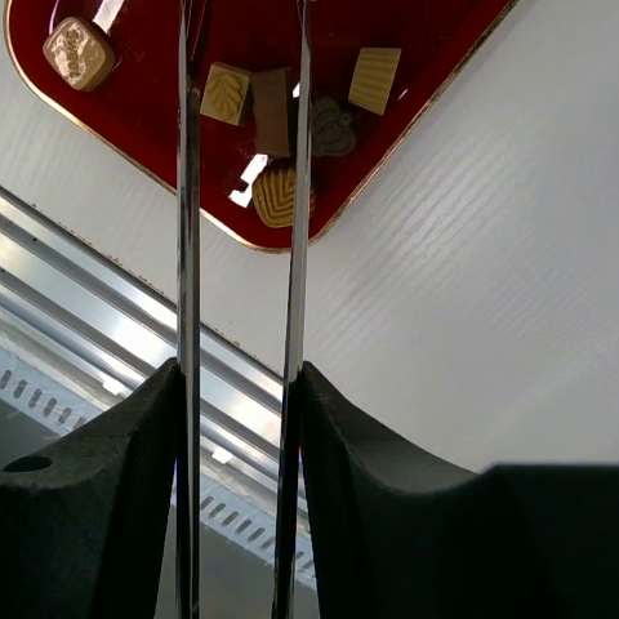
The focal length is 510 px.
To be in line with the red rectangular tray at pixel (130, 112), the fingertips should slide 5.3 cm left.
Moving straight along its axis, the tool tip reaches the level of the red rectangular tray at pixel (130, 112) after 14.0 cm.
